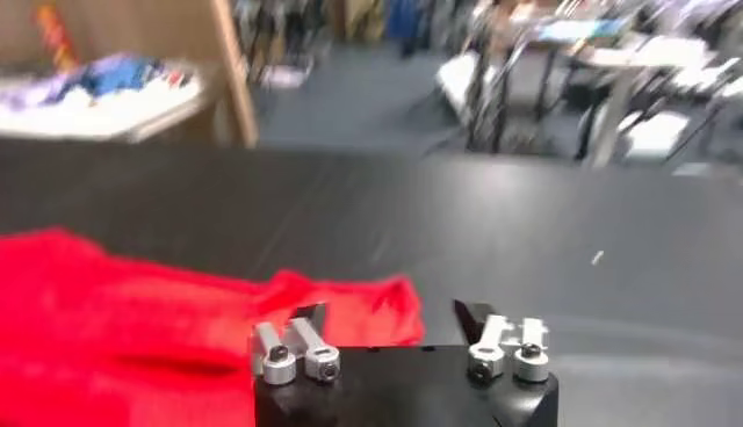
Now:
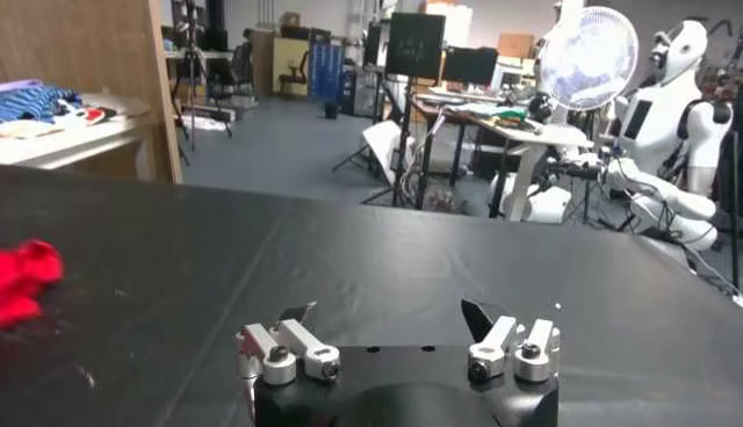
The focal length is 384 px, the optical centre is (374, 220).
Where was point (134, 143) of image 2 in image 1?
[210, 104]
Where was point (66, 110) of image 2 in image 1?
[153, 75]
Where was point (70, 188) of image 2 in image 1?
[150, 151]
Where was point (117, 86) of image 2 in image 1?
[193, 49]
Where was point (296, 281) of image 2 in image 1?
[329, 231]
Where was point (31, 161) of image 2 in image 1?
[127, 128]
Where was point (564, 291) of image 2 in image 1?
[612, 241]
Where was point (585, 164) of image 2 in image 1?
[693, 88]
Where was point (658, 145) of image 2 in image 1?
out of view
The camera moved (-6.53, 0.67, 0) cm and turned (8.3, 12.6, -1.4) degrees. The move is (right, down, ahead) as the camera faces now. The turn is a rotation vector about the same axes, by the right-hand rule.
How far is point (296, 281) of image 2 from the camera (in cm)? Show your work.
Same point in image 1: (329, 231)
Lens distortion: small
Without the rotation = (329, 231) rotated by (-8.3, -12.6, 1.4) degrees = (237, 287)
Disparity in x = 237 - 296 = -59 px
Pixels from centre = 237 - 374 = -137 px
Depth = (focal length × move right - pixels from centre × move ahead) / disparity = (384 × (-6.53) - (-137) × 0) / (-59) = (-2507.52 - 0) / (-59) = -2507.52 / (-59) = 42.5 cm
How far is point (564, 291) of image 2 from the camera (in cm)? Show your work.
Same point in image 1: (612, 241)
Lens distortion: small
Without the rotation = (612, 241) rotated by (-8.3, -12.6, 1.4) degrees = (510, 297)
Disparity in x = 510 - 564 = -54 px
Pixels from centre = 510 - 374 = 136 px
Depth = (focal length × move right - pixels from centre × move ahead) / disparity = (384 × (-6.53) - 136 × 0) / (-54) = (-2507.52 - 0) / (-54) = -2507.52 / (-54) = 46.4 cm
